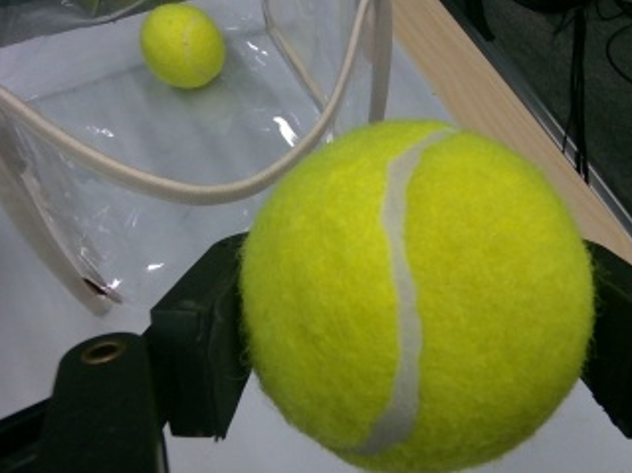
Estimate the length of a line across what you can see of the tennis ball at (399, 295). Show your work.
Real size ≈ 5.8 cm
Opposite edges: (242, 295), (593, 295)
Apparent size = 593 − 242 = 351 px
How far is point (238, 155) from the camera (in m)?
0.372
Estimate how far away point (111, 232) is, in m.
0.332
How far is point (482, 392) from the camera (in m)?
0.060
